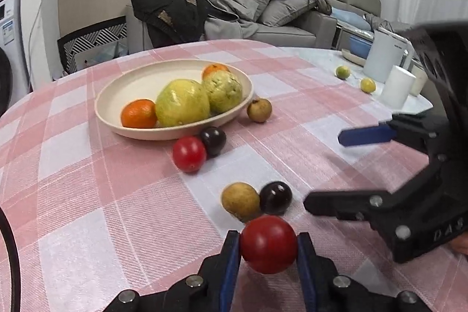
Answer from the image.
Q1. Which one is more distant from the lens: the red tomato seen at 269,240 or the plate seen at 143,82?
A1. the plate

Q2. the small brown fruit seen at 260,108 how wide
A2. approximately 2.7 centimetres

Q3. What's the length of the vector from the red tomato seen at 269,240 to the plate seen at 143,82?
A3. approximately 29.9 centimetres

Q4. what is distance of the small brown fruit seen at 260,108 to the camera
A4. approximately 23.7 centimetres

